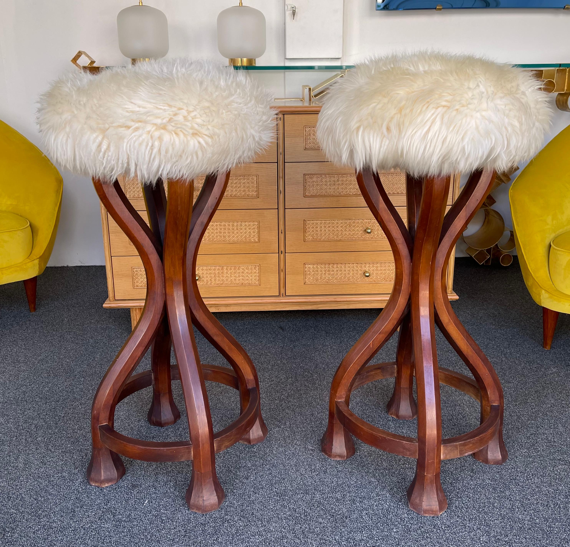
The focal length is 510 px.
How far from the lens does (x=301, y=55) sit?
237 centimetres

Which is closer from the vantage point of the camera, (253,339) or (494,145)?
(494,145)

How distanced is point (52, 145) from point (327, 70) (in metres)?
1.18

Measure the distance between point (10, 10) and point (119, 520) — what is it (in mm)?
2414

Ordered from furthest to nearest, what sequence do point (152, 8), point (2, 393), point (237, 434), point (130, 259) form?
point (152, 8) → point (130, 259) → point (2, 393) → point (237, 434)

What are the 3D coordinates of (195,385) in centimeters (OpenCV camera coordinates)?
(-19, 23, 107)

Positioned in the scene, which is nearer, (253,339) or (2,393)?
(2,393)

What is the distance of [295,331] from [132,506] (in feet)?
3.33

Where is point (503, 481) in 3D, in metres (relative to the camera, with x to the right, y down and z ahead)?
(0.50, 0.47, 1.17)

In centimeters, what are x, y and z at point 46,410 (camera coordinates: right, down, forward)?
(-68, 39, 146)

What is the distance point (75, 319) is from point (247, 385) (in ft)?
3.66

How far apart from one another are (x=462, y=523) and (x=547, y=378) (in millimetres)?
761

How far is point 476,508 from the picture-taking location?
42.8 inches

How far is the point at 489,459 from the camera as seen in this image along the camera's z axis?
1.22m

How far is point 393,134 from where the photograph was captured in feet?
3.01

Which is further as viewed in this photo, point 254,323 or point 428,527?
point 254,323

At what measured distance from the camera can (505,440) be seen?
131cm

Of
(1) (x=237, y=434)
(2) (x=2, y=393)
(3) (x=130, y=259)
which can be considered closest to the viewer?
(1) (x=237, y=434)

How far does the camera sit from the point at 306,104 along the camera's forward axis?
74.4 inches

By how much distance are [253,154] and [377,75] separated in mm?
291

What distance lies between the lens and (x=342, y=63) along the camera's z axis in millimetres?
2484

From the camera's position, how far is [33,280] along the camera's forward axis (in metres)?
2.11

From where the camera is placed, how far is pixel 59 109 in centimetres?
92
